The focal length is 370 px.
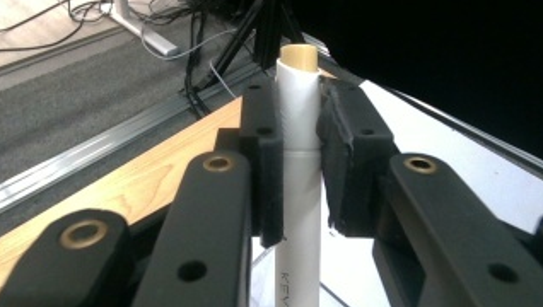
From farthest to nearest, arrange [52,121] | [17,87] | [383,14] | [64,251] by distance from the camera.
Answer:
[17,87] → [52,121] → [383,14] → [64,251]

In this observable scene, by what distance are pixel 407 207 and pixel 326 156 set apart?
0.04 m

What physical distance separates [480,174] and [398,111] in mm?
116

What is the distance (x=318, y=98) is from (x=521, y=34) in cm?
85.8

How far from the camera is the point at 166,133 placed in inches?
48.65

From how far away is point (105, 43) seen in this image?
1529mm

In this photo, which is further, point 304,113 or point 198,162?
point 304,113

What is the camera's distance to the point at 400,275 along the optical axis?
76 mm

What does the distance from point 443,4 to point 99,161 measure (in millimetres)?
1033

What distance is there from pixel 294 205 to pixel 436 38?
0.93 meters

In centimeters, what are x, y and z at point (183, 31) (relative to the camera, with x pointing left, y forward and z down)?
(40.9, 170.6, -57.0)

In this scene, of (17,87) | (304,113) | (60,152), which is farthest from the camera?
(17,87)

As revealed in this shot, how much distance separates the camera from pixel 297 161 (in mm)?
110

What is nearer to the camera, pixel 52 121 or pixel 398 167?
pixel 398 167

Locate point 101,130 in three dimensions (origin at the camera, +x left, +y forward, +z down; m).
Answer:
(0.554, 1.202, -0.076)

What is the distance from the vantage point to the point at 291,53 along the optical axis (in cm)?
10.8

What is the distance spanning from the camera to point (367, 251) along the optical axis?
0.32 m

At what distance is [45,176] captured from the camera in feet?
3.45

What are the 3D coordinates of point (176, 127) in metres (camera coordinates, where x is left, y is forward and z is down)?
(0.325, 1.272, -0.092)

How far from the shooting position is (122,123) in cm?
123.6

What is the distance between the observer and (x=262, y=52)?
4.949 feet

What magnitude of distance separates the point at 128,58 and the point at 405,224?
1585 millimetres

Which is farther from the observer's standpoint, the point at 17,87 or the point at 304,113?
the point at 17,87
